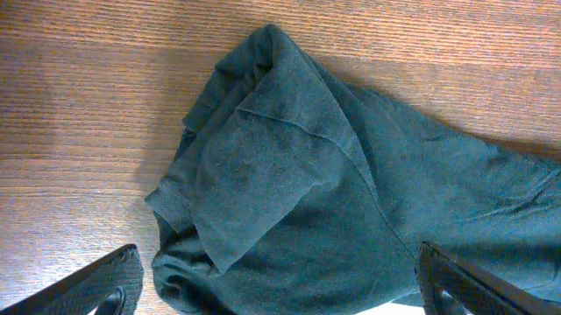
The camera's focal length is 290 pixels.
Question: Find the garment and give the pixel.
Answer: column 289, row 166

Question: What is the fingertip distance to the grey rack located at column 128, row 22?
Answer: Not in view

